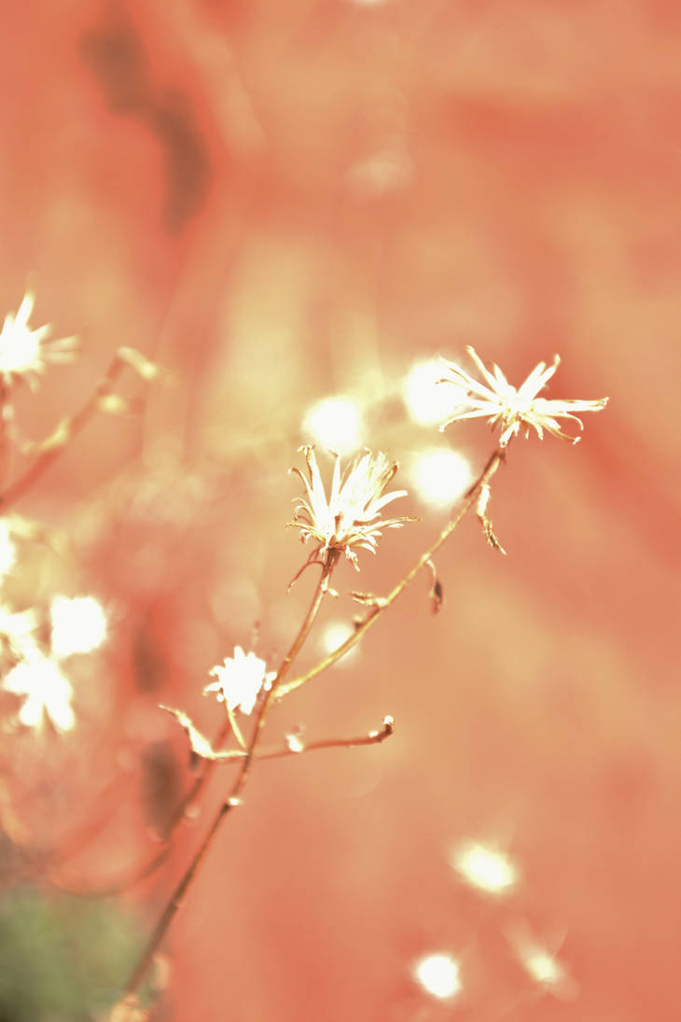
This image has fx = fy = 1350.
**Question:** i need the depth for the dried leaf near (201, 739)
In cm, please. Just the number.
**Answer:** 17.7

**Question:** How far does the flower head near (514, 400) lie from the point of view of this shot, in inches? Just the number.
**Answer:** 6.8

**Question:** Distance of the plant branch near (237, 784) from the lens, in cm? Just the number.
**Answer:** 17.8

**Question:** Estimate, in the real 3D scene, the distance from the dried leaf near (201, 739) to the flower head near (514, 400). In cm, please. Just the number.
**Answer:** 6.0

